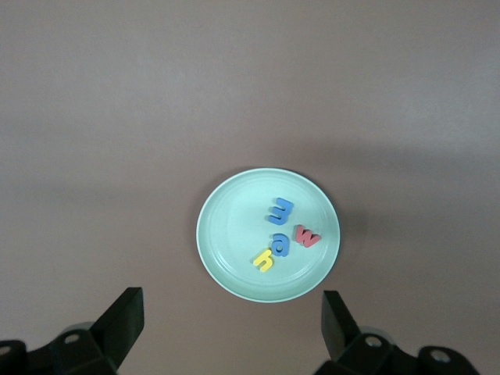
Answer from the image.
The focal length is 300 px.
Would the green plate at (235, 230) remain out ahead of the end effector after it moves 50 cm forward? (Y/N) N
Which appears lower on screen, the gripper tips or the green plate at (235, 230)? the gripper tips
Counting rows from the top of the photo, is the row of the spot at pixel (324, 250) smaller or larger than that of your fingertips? smaller
